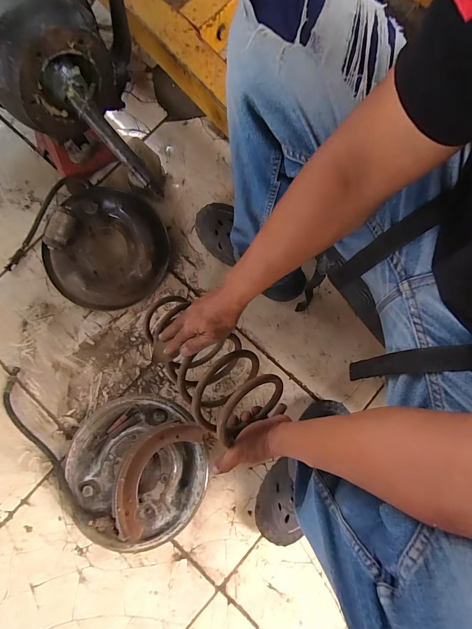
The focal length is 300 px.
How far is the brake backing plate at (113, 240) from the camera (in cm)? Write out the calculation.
Edges: (41, 248), (170, 248)
Real size across the line of sight ≈ 28.4 cm
Apparent size = 170 - 41 = 129 px
Depth = focal length × real size / apparent size = 300 × 28.4 / 129 = 66.0 cm
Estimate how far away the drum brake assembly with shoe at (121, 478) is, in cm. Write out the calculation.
Edges: (135, 395), (135, 553)
Real size across the line of sight ≈ 31.3 cm
Apparent size = 553 - 395 = 158 px
Depth = focal length × real size / apparent size = 300 × 31.3 / 158 = 59.4 cm
